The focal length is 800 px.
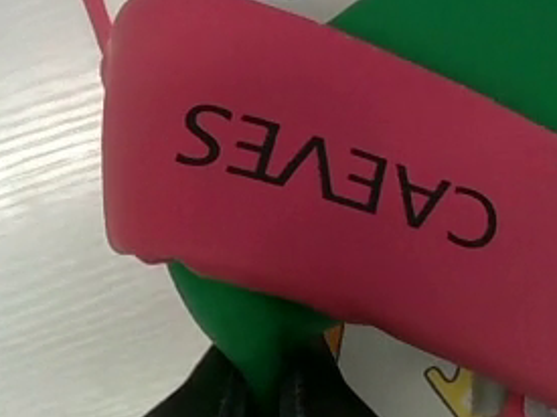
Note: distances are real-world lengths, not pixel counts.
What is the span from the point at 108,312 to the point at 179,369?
23mm

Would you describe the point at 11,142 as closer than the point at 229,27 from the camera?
No

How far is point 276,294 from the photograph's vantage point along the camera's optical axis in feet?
0.39

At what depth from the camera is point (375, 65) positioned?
124mm

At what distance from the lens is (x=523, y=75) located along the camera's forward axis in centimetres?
14.0

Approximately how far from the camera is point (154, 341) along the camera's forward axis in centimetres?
20.7

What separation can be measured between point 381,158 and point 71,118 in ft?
0.35

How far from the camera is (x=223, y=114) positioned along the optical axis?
0.388 ft

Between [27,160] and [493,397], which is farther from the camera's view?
[27,160]

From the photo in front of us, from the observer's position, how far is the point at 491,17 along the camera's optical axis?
14.1 centimetres

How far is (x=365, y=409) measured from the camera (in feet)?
0.31

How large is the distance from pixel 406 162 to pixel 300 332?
3.1 cm

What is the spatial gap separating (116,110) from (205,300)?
0.03 m

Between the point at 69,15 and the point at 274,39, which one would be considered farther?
the point at 69,15

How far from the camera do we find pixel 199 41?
12.0 centimetres

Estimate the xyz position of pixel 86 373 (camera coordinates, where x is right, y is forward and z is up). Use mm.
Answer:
(-50, 210, -43)

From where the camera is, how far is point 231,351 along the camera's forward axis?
0.383 ft

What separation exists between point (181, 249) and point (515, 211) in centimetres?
5.3

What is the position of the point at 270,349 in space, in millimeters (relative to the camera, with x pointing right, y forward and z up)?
(-1, 118, -21)

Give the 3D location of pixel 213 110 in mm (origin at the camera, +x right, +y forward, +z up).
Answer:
(-9, 118, 14)
